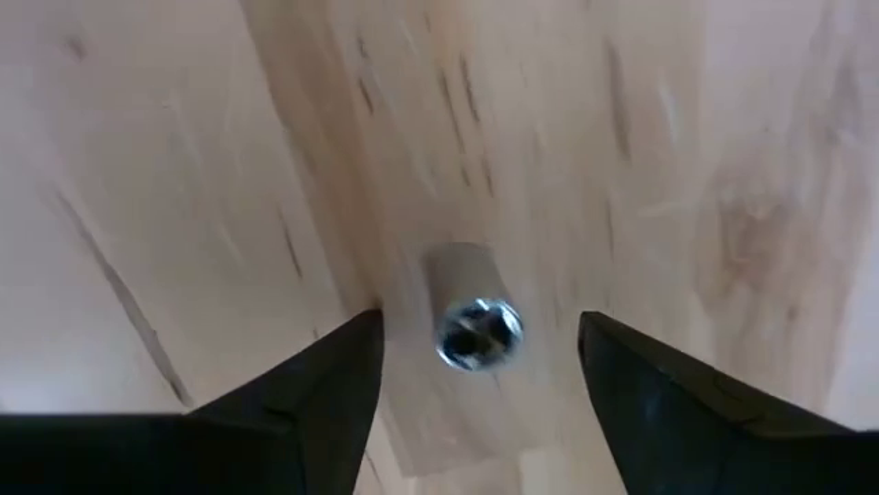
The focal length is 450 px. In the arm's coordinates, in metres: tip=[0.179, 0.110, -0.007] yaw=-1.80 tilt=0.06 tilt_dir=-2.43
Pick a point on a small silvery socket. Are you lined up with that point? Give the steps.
Small silvery socket: pixel (477, 322)
Spot straight below the gripper: (482, 319)
Offset right in the image ≈ -0.006 m
Offset up in the image ≈ 0.015 m
Image right, in the arm's axes = (cos(yaw), sin(yaw)) = (cos(-1.80), sin(-1.80)) = (-0.227, -0.974)
Image up, in the arm's axes = (-sin(yaw), cos(yaw)) = (0.974, -0.227)
Move = offset right × image right + offset up × image up = -0.006 × (-0.227, -0.974) + 0.015 × (0.974, -0.227) = (0.016, 0.002) m
Target = tip + move = (0.179, 0.110) + (0.016, 0.002) = (0.195, 0.112) m
Length of the move = √(0.016² + 0.002²) = 0.016 m
Lined up (within 0.02 m)? 0.016 < 0.02, so yes
